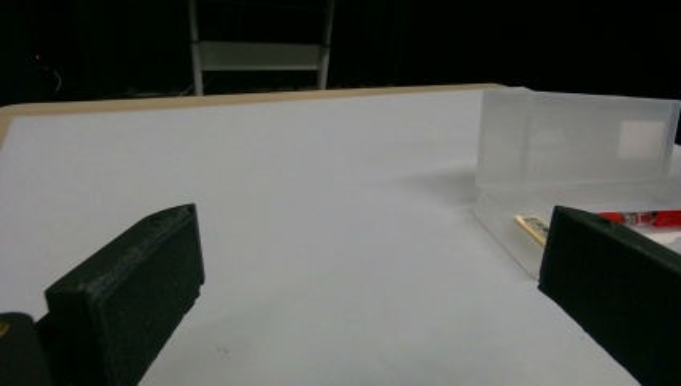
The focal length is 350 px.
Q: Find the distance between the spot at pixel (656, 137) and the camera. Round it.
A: Depth: 31 cm.
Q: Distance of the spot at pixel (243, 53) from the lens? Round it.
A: Approximately 135 cm.
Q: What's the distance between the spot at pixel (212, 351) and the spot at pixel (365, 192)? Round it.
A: About 16 cm, straight-line.
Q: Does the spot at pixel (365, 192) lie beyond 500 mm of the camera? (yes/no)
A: no
